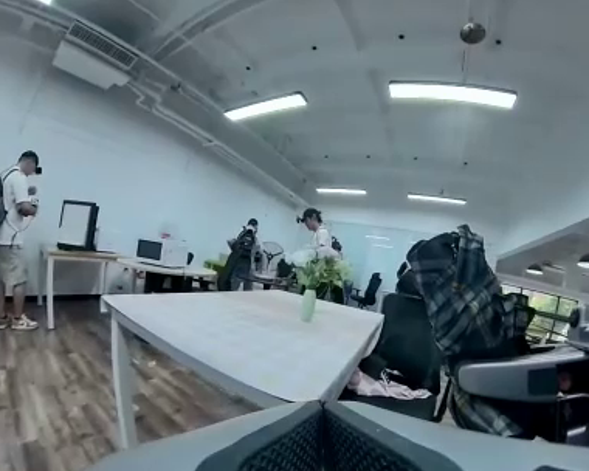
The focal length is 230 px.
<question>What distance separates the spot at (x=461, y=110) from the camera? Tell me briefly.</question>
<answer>Roughly 329 cm from the viewpoint.</answer>
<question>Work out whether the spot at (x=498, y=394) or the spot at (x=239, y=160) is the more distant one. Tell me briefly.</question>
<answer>The spot at (x=239, y=160), by depth.</answer>
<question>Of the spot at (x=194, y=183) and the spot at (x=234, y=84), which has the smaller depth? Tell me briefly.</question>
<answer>It looks like the spot at (x=234, y=84) is nearer.</answer>
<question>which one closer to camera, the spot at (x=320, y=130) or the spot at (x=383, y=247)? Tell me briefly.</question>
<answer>The spot at (x=320, y=130) is the nearer one.</answer>
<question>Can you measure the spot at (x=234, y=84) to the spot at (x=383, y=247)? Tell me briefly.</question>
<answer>It's about 499 cm.</answer>
